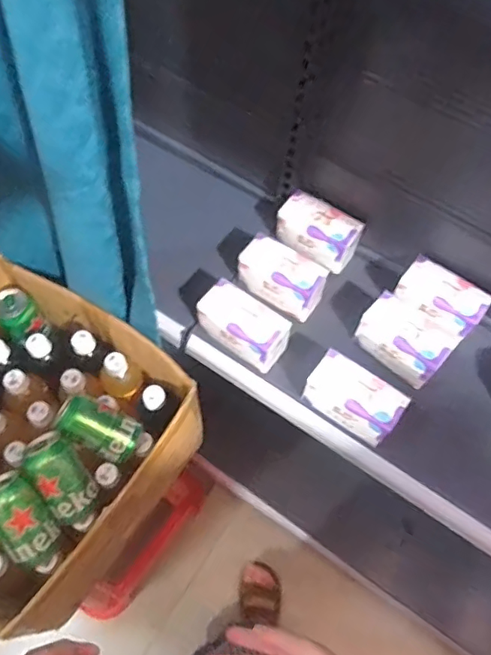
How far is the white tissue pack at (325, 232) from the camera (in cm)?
86.2
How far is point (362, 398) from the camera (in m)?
0.704
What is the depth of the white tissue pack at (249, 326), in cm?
77.5
